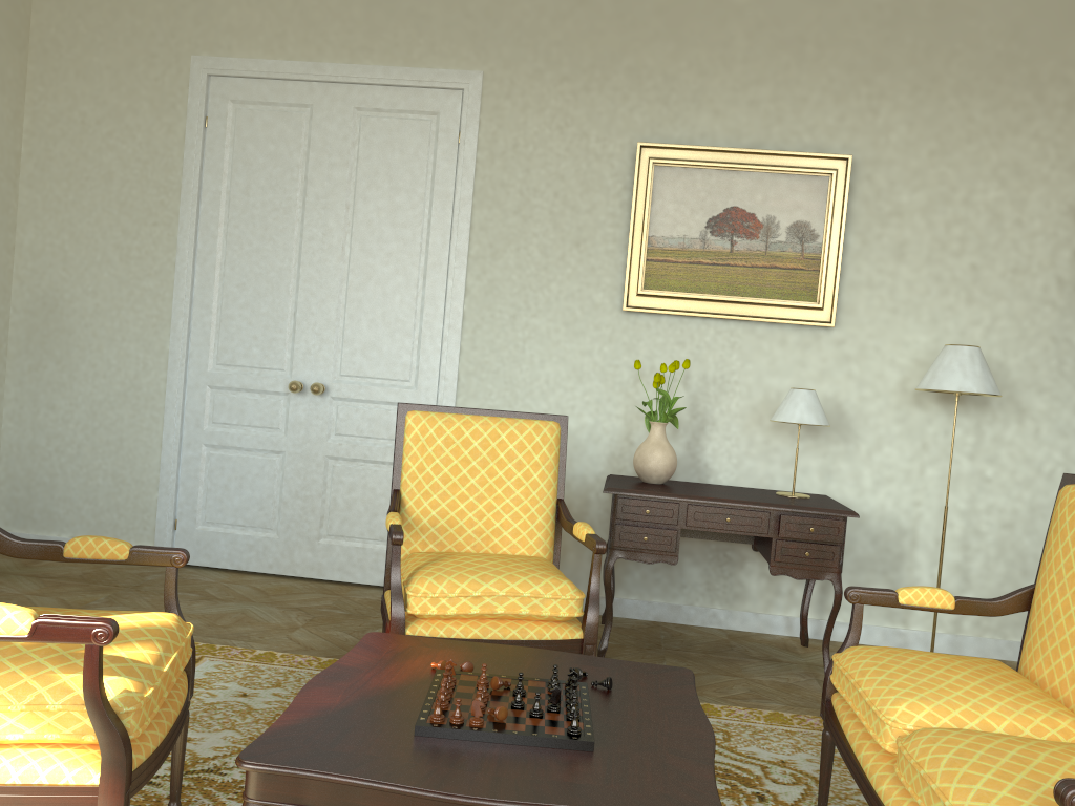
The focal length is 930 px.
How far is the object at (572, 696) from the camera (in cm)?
201.5
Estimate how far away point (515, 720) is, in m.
2.026
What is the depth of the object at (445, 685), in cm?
201.8
